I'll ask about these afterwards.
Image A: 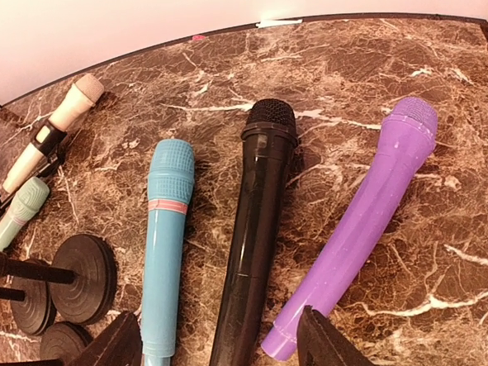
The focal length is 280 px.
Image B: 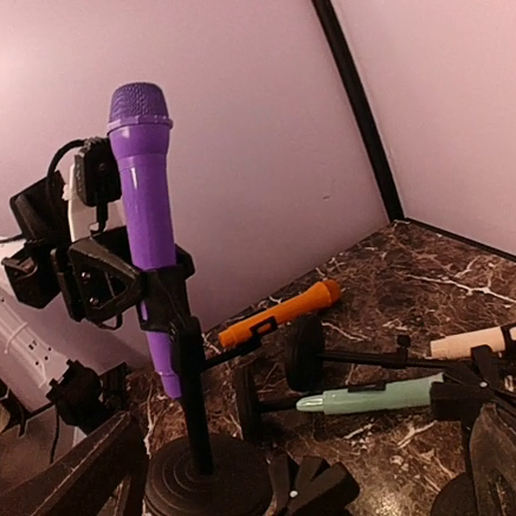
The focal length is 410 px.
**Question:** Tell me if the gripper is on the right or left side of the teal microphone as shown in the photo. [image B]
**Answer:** left

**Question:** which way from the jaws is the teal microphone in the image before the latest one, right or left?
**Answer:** left

